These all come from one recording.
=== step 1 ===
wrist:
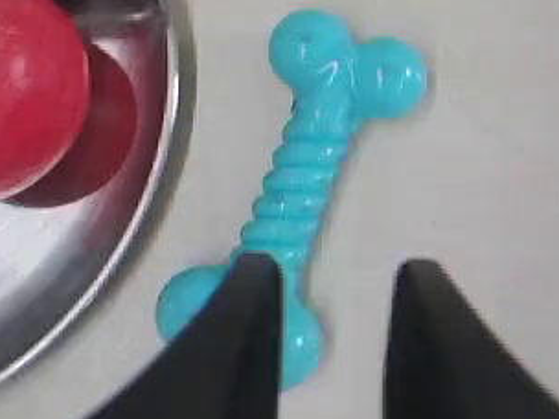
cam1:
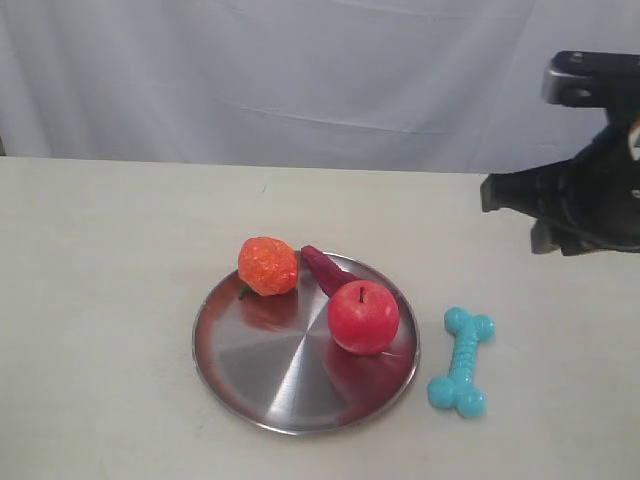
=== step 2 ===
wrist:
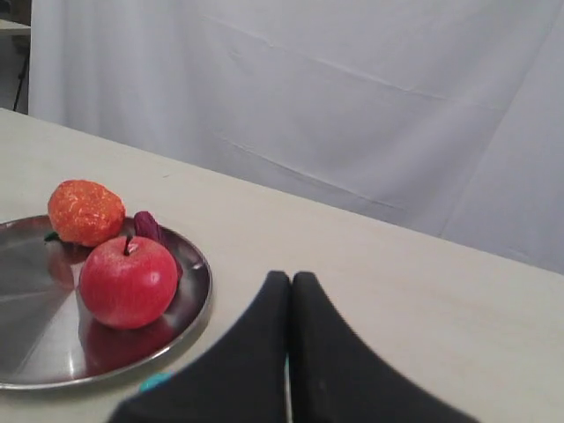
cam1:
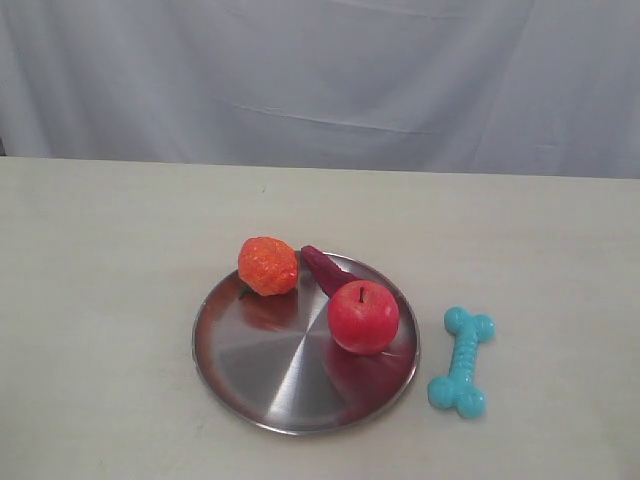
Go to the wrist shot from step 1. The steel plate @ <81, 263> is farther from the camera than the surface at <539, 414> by 26.4 cm.
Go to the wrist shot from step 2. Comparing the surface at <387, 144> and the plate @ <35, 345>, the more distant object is the surface at <387, 144>.
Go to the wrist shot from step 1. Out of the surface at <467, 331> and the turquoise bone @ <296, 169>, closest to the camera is the surface at <467, 331>.
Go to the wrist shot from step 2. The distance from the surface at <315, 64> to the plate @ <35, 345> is 81.6 cm.
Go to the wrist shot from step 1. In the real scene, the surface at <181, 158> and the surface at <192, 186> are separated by 1.2 cm, point to point.
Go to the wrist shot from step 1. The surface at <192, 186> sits 35.1 cm from the camera.
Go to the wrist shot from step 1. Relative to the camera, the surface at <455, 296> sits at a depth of 10.6 cm.
